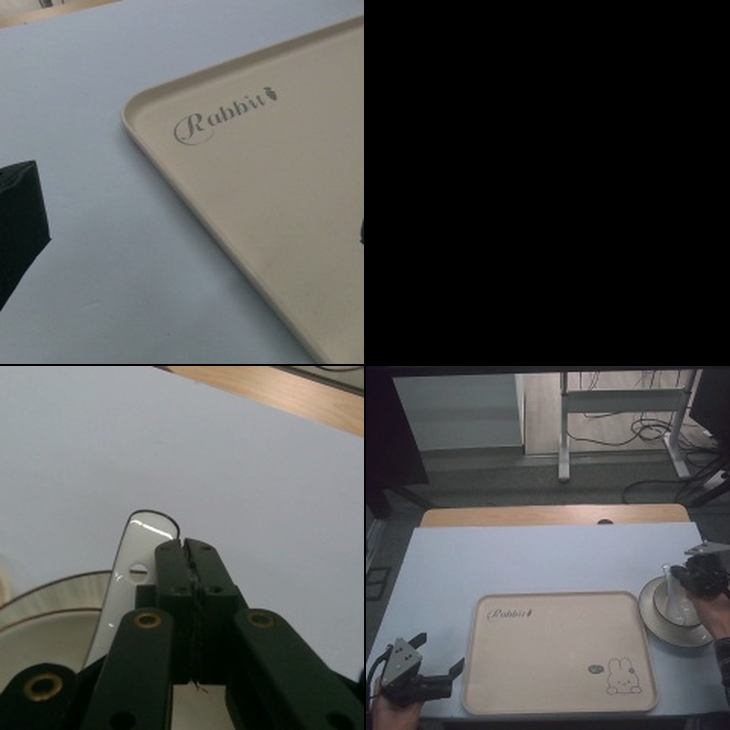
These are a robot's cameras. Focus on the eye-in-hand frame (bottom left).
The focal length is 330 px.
Seen from the camera, pixel (x=292, y=656) lies at a depth of 63mm.
The depth of pixel (x=106, y=665) is 58mm.
The depth of pixel (x=85, y=471) is 230mm.
Comparing pixel (x=341, y=442) with pixel (x=189, y=612), the nearer to the camera is pixel (x=189, y=612).
Along the camera's viewing axis, pixel (x=66, y=702) is 52mm out.
